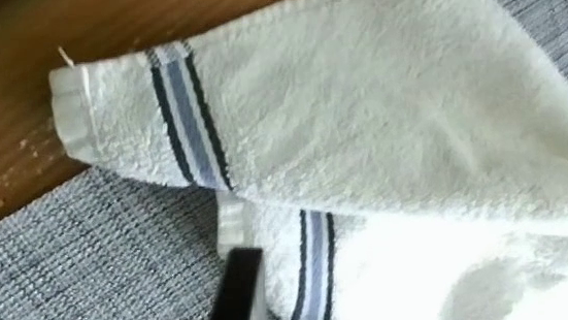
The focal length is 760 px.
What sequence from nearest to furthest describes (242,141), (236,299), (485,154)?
1. (236,299)
2. (242,141)
3. (485,154)

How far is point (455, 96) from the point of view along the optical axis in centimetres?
32.0

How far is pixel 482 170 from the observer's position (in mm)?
313

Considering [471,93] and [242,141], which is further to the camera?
[471,93]

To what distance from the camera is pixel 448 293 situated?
14.42 inches

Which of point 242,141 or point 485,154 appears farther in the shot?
point 485,154

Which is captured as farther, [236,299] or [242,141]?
[242,141]

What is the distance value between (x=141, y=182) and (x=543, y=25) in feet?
0.68

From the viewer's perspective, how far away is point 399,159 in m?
0.30

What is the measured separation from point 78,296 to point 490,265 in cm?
19.9

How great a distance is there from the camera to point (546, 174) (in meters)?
0.32

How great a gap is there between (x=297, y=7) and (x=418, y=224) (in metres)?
0.11

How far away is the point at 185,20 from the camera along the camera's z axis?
292mm

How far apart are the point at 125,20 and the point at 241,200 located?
8.0 centimetres

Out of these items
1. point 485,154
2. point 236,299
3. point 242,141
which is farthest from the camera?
point 485,154

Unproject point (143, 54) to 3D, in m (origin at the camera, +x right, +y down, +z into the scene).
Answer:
(-0.048, -0.037, 0.266)

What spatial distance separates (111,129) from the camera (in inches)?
10.30

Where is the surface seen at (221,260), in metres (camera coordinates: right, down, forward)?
(-0.027, 0.044, 0.330)

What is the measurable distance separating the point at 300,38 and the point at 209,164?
0.215 feet

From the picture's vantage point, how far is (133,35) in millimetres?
286

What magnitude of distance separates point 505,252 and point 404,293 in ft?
0.22

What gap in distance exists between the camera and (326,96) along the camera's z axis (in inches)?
11.76

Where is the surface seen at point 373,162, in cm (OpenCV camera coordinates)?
(3.6, 0.1, 29.9)
